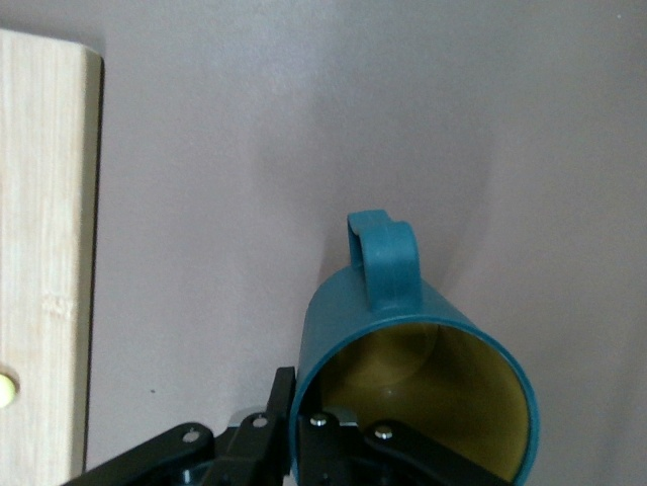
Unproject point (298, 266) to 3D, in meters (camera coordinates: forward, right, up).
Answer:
(0.233, -0.016, -0.013)

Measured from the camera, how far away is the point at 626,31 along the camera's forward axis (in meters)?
0.215

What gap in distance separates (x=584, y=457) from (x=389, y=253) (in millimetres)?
250

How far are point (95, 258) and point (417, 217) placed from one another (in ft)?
0.631

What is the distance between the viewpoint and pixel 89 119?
0.675 feet

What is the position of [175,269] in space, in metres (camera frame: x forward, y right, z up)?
(0.232, -0.089, -0.015)

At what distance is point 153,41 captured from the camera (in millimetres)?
209

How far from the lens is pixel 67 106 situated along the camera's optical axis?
0.651 ft

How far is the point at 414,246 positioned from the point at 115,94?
0.618ft

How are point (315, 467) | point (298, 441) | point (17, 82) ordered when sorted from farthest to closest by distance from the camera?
point (17, 82), point (298, 441), point (315, 467)

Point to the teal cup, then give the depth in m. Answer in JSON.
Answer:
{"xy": [413, 376], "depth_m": 0.209}

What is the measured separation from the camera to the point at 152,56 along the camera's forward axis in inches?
8.29

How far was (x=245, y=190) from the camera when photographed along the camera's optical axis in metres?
0.225

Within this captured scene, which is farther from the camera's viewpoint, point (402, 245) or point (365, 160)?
point (365, 160)

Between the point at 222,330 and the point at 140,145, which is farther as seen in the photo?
the point at 222,330

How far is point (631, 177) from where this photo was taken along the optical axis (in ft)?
0.757

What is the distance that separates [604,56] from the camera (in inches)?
8.54

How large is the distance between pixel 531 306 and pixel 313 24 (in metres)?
0.210
